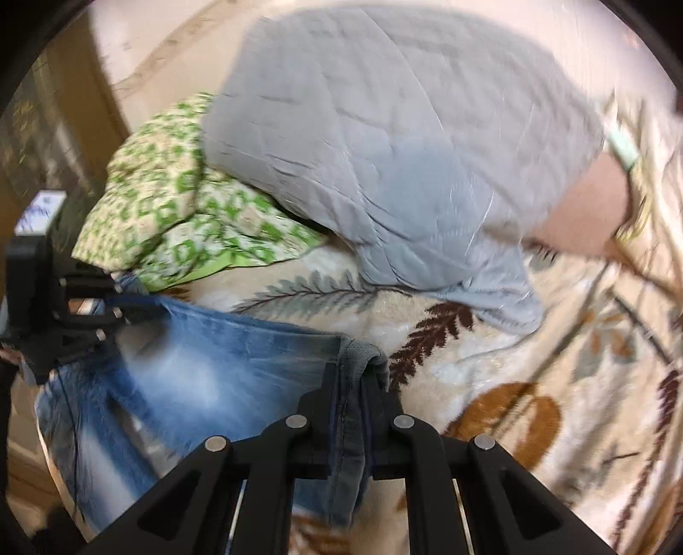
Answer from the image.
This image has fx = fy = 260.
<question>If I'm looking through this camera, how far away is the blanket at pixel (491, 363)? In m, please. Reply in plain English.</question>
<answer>The blanket at pixel (491, 363) has a depth from the camera of 0.21 m.</answer>
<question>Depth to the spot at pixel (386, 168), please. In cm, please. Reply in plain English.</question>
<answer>From the viewpoint of this photo, the spot at pixel (386, 168) is 20 cm away.</answer>
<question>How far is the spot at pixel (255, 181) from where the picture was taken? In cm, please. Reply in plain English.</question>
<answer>The distance between the lens and the spot at pixel (255, 181) is 30 cm.</answer>
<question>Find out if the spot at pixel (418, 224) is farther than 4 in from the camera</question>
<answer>yes</answer>
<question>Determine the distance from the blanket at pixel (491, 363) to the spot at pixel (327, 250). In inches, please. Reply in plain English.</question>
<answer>The direct distance between the blanket at pixel (491, 363) and the spot at pixel (327, 250) works out to 9 in.</answer>
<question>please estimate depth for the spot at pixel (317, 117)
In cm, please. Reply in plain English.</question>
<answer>The camera is separated from the spot at pixel (317, 117) by 22 cm.</answer>
